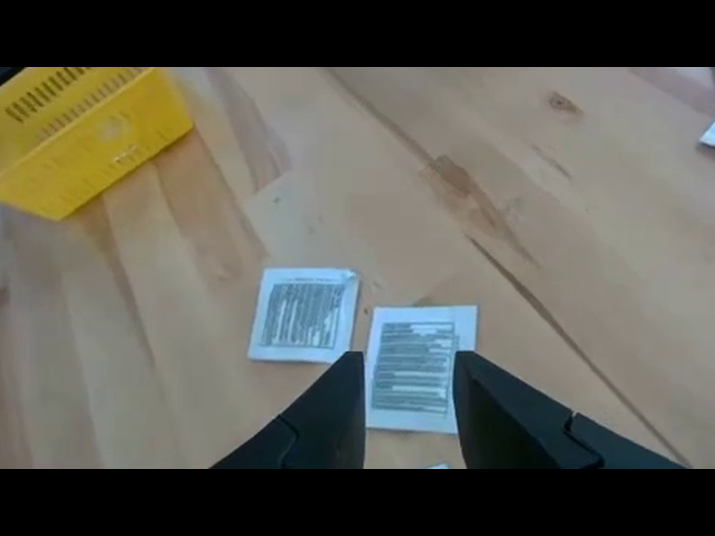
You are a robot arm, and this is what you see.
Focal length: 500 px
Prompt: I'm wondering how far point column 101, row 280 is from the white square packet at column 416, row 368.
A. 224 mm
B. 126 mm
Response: A

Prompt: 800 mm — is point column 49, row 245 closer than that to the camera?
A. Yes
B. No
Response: A

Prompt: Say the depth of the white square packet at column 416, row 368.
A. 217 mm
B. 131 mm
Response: A

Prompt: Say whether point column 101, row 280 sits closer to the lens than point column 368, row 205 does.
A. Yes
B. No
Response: B

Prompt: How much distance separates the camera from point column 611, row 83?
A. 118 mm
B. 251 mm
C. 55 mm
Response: B

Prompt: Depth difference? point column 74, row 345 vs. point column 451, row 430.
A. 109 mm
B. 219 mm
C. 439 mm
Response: A

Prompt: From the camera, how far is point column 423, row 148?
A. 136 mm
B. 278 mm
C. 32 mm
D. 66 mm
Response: B

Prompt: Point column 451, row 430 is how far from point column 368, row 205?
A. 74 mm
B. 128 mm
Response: B

